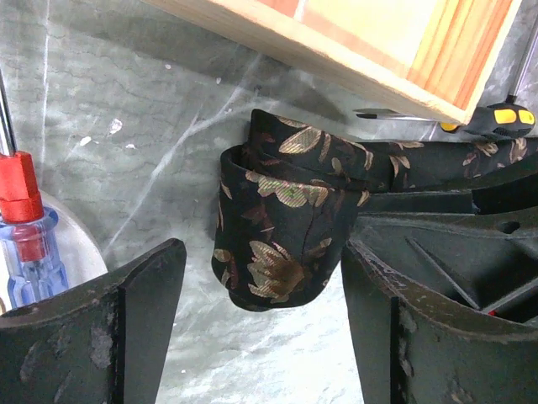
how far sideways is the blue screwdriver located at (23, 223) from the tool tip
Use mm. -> left by 79 mm
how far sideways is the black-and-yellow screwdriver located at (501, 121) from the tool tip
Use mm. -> right by 158 mm
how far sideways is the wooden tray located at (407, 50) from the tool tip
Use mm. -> right by 80 mm
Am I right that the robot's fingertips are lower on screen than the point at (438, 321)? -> no
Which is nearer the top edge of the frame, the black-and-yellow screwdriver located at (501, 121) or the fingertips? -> the black-and-yellow screwdriver located at (501, 121)
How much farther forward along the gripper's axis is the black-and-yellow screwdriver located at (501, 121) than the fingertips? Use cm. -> roughly 11.9 cm
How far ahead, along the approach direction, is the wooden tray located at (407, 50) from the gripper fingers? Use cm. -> roughly 11.8 cm
